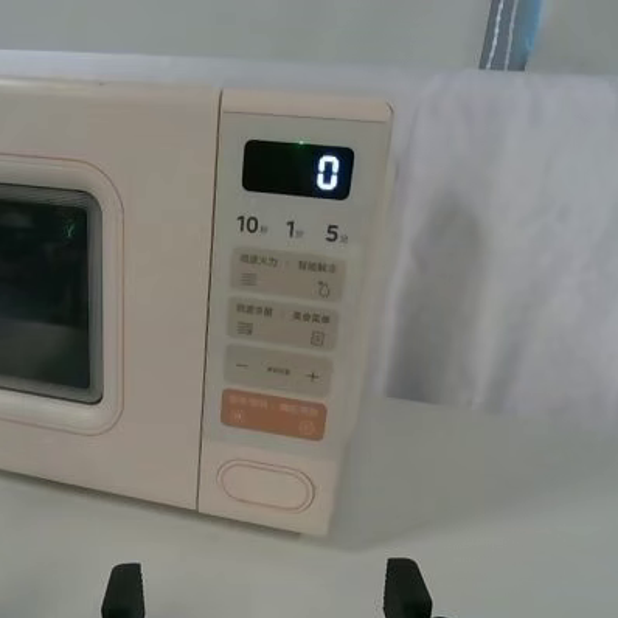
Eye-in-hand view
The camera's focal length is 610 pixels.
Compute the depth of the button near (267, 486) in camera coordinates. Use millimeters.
That's 358 millimeters.
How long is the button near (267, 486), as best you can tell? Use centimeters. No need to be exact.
Estimated 6 centimeters.
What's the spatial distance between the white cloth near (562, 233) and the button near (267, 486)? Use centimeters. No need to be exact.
That's roughly 43 centimeters.
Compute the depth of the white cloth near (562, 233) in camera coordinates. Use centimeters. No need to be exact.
Around 59 centimeters.
